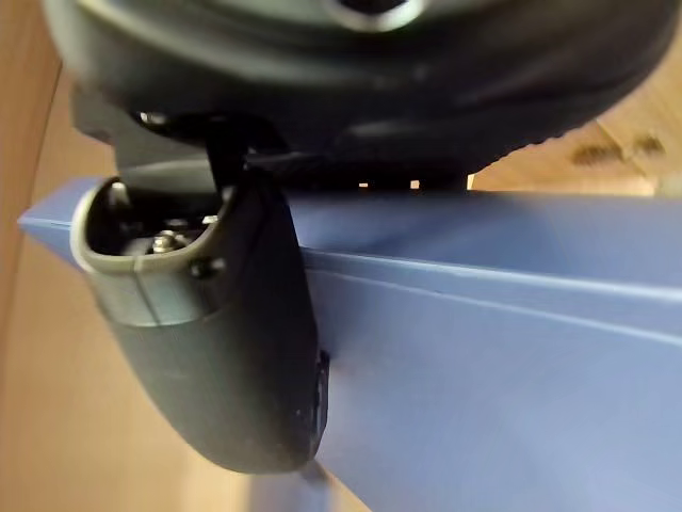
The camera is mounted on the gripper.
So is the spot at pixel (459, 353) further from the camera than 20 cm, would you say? No
